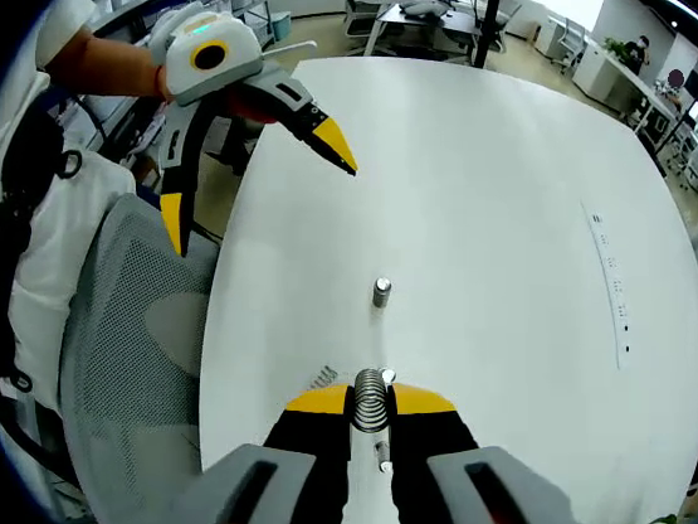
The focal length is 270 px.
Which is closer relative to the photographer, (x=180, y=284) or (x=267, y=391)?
(x=267, y=391)

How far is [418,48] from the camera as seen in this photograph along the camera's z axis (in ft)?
5.940

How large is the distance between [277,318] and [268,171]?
0.219 m

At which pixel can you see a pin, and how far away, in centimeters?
[380,291], 23.4 centimeters

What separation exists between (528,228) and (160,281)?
0.492m

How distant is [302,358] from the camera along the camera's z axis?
263 millimetres

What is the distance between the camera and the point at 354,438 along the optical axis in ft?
0.737

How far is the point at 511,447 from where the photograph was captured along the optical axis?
198mm

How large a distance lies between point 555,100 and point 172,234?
859 mm

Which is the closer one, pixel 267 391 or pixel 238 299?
pixel 267 391

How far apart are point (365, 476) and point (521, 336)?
232mm

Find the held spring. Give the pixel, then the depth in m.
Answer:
(367, 398), 0.104 m

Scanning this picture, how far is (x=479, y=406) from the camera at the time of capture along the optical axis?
225mm

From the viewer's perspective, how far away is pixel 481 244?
0.300m

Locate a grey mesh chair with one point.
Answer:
(130,329)

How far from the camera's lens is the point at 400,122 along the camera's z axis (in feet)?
1.313

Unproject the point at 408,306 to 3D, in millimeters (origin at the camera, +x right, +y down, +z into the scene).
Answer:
(63, 48, 277)

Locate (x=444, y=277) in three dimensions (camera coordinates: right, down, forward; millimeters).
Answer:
(108, 18, 287)

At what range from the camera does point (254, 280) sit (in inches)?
11.89

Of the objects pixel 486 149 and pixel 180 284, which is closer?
pixel 180 284
